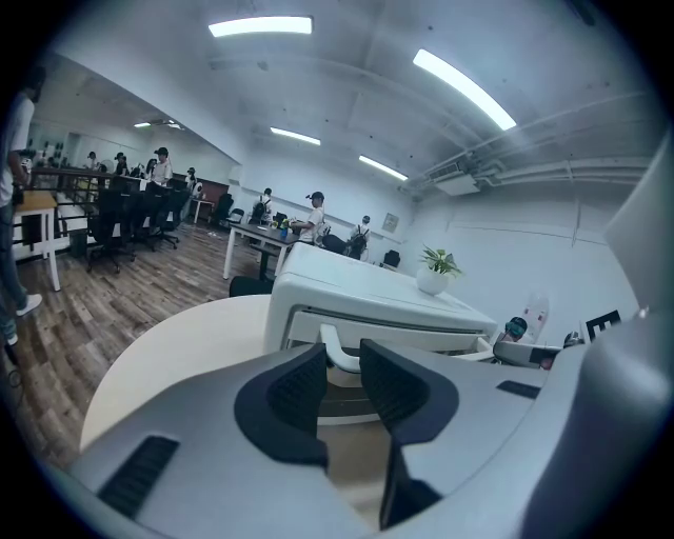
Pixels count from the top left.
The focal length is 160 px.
From where this photo was taken, how far away is the surface at [332, 122] in feet? Leave out the unit.
9.2
Depth-wise, which is further back, the surface at [457, 146] or the surface at [389, 208]?
surface at [389, 208]
how far apart the surface at [332, 122] and the surface at [457, 146]
In feet, please. Leave out the unit.
8.6
From this vantage point, how far off is the surface at [351, 370] in feet? Leave out the unit.
0.3
Taking the surface at [396, 384] as the closer one, how much farther is the surface at [398, 223] in feet? Leave out the unit.
15.3
